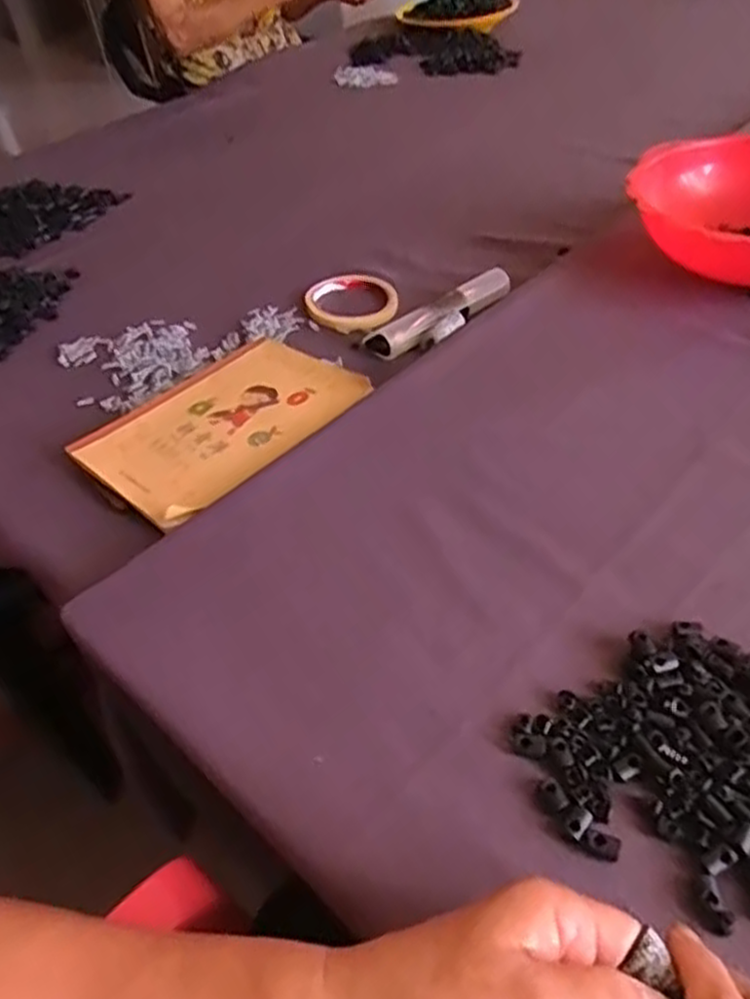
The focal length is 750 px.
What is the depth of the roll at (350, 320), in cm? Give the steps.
Opposite edges: (304, 306), (398, 300)
Physical size ≈ 9.5 cm
Apparent size = √((398 - 304)² + (306 - 300)²) = 94 px
Depth = focal length × physical size / apparent size = 750 × 9.5 / 94 = 75.8 cm
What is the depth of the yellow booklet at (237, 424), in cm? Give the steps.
Opposite edges: (114, 495), (343, 367)
Physical size ≈ 21.2 cm
Apparent size = √((343 - 114)² + (495 - 367)²) = 262 px
Depth = focal length × physical size / apparent size = 750 × 21.2 / 262 = 60.7 cm
